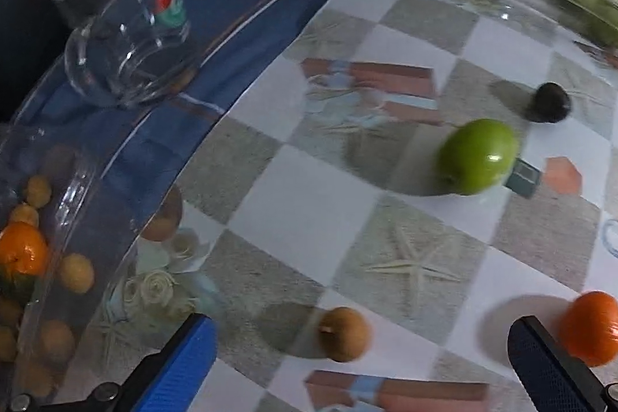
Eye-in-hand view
Tell me the width of the small green fruit at [477, 153] in the real world. -> 0.035 m
What is the distance between the camera and the small round brown fruit at [343, 331]? -> 0.150 m
What is the distance between the small green fruit at [477, 153] and the small round brown fruit at [343, 331], measured point to point? -> 0.108 m
